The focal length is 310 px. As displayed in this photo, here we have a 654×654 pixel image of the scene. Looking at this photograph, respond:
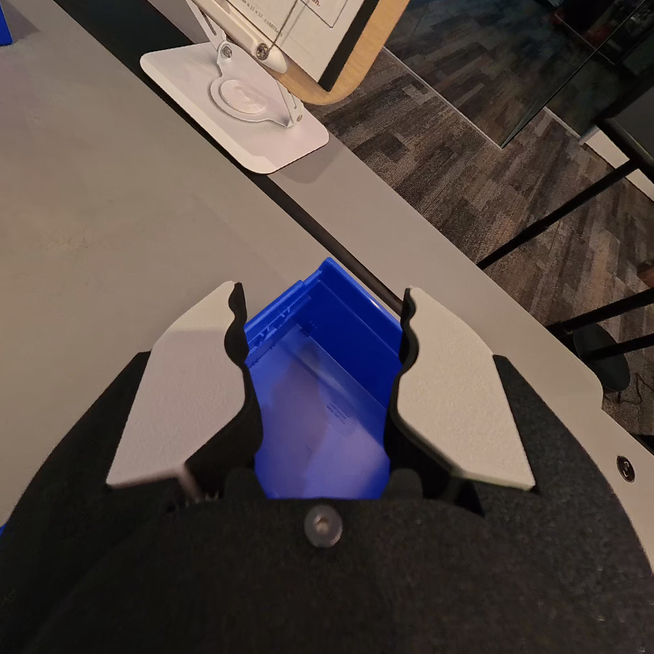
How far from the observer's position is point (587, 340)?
157.7 cm

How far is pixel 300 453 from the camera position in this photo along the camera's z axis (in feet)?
0.93

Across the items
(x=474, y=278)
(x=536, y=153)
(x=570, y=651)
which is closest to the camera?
(x=570, y=651)

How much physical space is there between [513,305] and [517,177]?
2.23 metres

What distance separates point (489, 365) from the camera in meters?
0.09

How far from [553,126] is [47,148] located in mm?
3786

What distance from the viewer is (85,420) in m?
0.07

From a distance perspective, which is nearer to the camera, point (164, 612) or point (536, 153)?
point (164, 612)

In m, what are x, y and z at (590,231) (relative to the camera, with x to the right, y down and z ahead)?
(1.893, -0.696, 2.195)

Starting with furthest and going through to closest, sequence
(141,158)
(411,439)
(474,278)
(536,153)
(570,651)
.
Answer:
(536,153) > (474,278) > (141,158) > (411,439) > (570,651)

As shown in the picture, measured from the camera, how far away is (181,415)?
7.1 centimetres

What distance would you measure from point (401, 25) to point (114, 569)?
3564mm

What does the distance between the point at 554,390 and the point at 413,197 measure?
1.44 m

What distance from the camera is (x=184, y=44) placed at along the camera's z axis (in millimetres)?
417

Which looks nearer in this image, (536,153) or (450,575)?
(450,575)

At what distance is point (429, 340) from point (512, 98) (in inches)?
144.31

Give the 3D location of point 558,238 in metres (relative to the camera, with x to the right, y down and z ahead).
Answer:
(1.518, -0.586, 2.001)

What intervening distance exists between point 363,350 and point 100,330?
0.747 feet

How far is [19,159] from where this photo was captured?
28.5 cm

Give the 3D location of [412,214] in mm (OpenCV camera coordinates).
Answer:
(130, -173, 462)

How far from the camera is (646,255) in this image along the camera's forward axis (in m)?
2.37

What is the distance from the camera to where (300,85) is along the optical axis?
0.27 metres

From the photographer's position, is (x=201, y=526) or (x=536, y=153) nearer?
(x=201, y=526)
